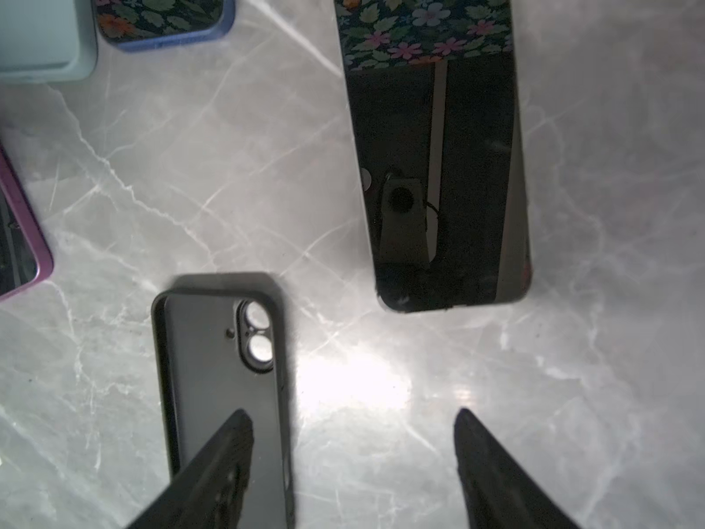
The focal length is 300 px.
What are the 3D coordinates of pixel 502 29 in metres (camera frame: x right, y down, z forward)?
(0.062, -0.092, 0.122)

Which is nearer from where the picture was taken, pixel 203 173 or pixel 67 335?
pixel 203 173

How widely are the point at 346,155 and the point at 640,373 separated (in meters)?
0.16

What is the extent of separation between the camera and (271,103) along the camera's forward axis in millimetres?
142

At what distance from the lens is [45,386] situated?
0.19 meters

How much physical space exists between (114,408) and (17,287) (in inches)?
3.53

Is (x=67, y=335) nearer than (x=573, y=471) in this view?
No

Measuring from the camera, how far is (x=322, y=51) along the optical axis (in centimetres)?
13.5

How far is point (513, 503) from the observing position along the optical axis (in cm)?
6.8

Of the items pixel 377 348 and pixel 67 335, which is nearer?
pixel 377 348

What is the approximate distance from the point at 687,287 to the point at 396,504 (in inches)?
6.72

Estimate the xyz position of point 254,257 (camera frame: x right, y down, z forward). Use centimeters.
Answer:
(-5.2, -0.4, 15.7)

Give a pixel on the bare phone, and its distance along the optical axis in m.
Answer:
(438,183), 0.135 m

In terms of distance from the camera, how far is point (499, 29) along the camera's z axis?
0.12m

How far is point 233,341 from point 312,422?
0.201 ft

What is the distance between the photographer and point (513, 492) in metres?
0.07

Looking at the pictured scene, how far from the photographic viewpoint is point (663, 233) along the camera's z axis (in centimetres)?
12.7

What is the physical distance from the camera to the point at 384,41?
0.13 m
